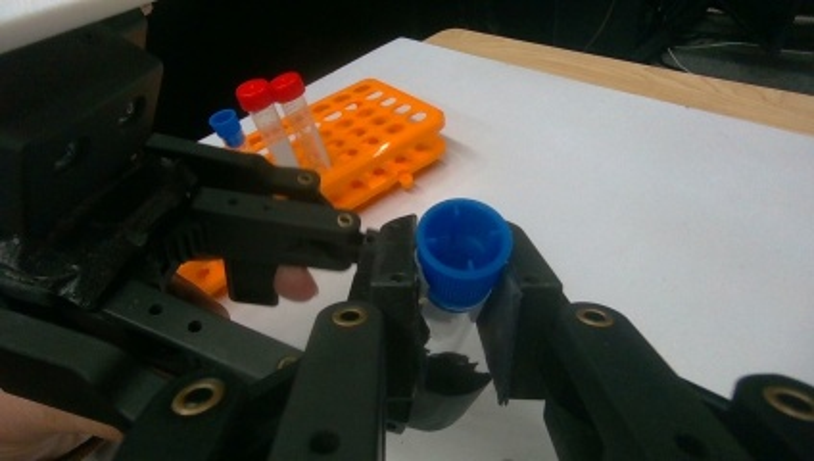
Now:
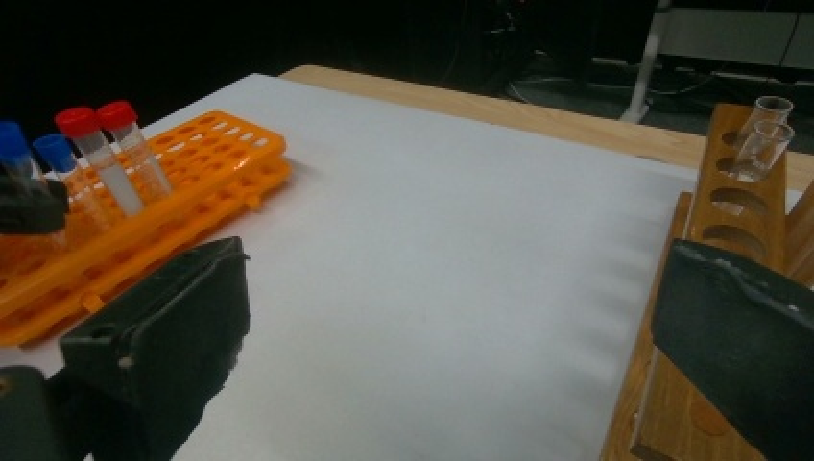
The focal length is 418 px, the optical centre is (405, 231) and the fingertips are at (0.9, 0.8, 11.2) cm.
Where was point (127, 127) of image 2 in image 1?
[298, 98]
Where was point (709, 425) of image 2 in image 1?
out of view
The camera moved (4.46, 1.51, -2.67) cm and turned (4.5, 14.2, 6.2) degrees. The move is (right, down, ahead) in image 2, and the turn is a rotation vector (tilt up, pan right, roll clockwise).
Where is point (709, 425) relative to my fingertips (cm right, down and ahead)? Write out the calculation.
Match in image 1: out of view, so can't triangulate
Depth ~ 12.4 cm
Right of the camera = (x - centre x) * depth / focal length = (709 - 405) * 12.4 / 418 = 9.0 cm
Down from the camera = (y - centre y) * depth / focal length = (425 - 231) * 12.4 / 418 = 5.8 cm
Offset = (right, down, depth) - fingertips = (9.0, 5.8, 12.4) - (0.9, 0.8, 11.2) = (8.1, 5.0, 1.2) cm
Between the fingers? no
